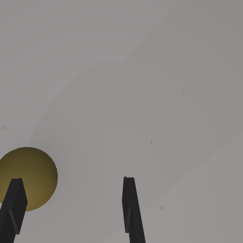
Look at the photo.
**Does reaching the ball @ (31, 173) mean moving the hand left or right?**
Left.

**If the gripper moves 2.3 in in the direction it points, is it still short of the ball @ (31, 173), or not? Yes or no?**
No.

